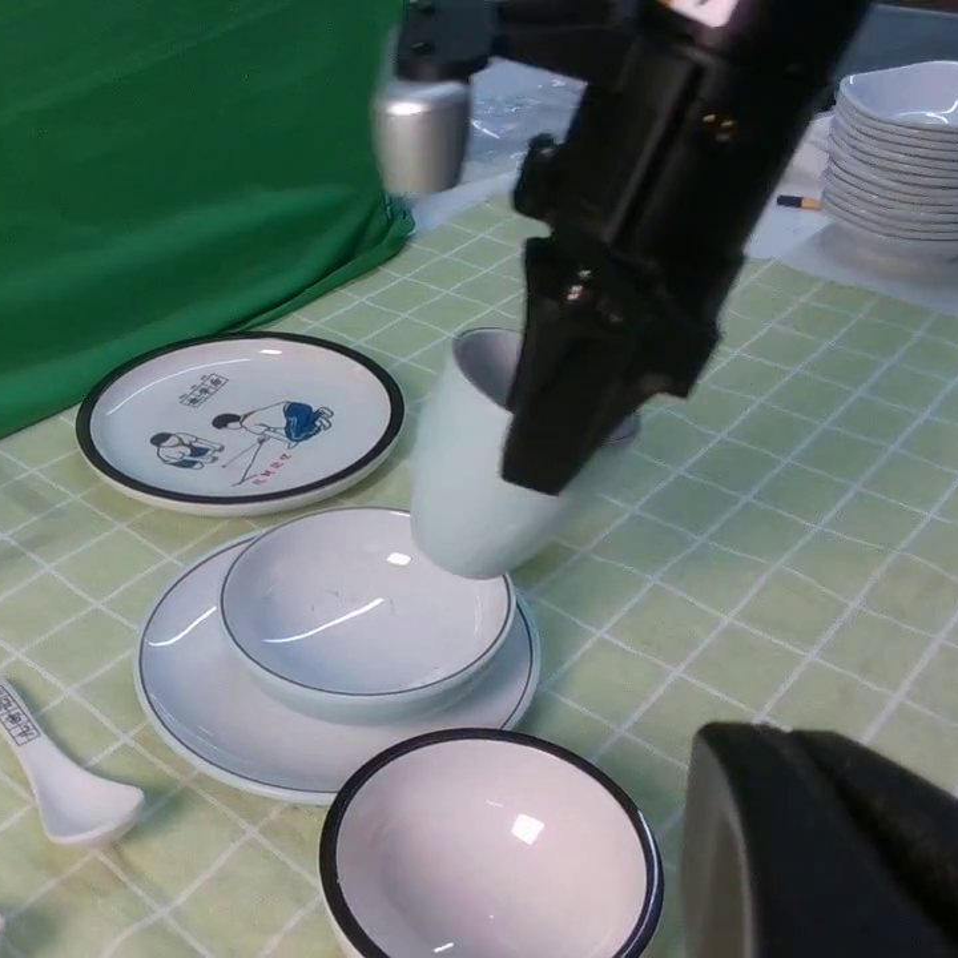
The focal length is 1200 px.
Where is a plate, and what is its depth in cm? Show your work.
Pixel: (238, 423)
Opposite edges: (79, 444), (404, 406)
Size in the image = √((404 − 79)² + (444 − 406)²) = 327 px
Real size ≈ 18.7 cm
Distance = focal length × real size ÷ size in the image = 1200 × 18.7 ÷ 327 = 68.6 cm
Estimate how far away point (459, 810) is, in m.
0.441
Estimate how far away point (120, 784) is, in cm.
48.4
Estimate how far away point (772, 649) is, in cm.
55.4
